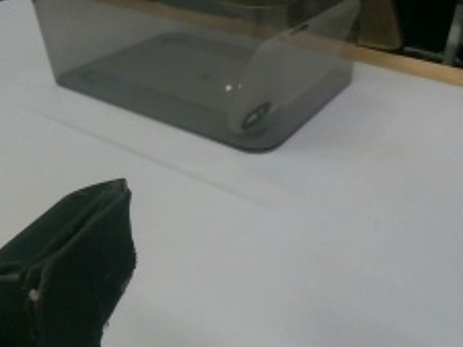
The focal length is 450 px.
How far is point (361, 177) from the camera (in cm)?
28.7
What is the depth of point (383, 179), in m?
0.287
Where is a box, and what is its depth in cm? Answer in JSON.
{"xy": [200, 29], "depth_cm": 27.1}
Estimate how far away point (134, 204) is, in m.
0.260
